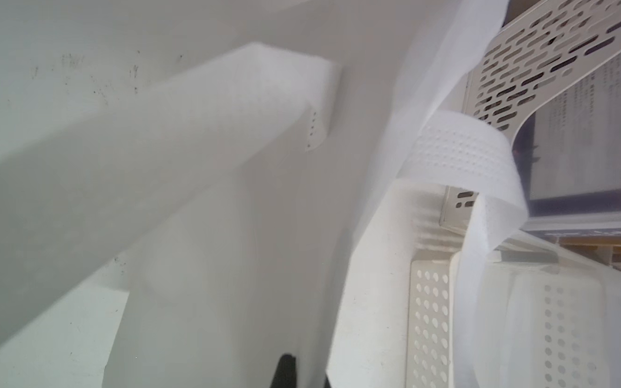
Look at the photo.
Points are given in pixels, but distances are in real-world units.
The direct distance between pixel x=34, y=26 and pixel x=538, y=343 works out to 68.5 cm.
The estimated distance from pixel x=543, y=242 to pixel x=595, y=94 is 14.3 cm.
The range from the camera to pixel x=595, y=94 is 29.3 cm.
